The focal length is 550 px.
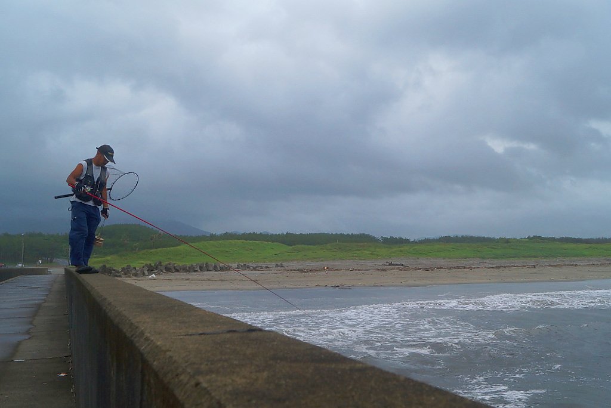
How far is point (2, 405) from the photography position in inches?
180

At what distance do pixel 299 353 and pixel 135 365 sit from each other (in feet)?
1.86

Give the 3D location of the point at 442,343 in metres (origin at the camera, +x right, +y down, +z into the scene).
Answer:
(2.39, 2.44, 9.62)

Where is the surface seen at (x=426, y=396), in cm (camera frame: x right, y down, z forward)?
(26, 42, 119)

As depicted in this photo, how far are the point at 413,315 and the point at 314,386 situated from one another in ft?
39.6

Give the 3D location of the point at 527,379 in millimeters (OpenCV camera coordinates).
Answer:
(2967, 2344, 7359)

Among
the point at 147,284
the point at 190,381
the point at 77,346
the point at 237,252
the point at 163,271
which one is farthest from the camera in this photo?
the point at 237,252

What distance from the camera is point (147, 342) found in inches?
72.3

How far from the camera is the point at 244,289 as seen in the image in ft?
68.9

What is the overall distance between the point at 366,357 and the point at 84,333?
534 cm

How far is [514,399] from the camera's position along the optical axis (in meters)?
6.37

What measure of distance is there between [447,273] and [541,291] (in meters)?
9.46

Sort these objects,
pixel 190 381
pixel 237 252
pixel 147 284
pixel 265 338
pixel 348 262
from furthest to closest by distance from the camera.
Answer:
pixel 237 252
pixel 348 262
pixel 147 284
pixel 265 338
pixel 190 381

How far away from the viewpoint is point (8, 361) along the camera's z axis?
19.7 feet

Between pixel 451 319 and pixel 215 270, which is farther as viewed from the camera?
pixel 215 270

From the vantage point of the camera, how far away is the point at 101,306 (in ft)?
9.61

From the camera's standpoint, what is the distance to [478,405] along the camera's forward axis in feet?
3.67

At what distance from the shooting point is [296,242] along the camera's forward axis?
77062 millimetres

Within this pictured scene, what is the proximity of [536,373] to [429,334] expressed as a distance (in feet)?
9.32

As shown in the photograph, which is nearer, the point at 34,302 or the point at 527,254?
the point at 34,302

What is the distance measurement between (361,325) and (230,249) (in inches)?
1525

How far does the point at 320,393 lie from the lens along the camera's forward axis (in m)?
1.24
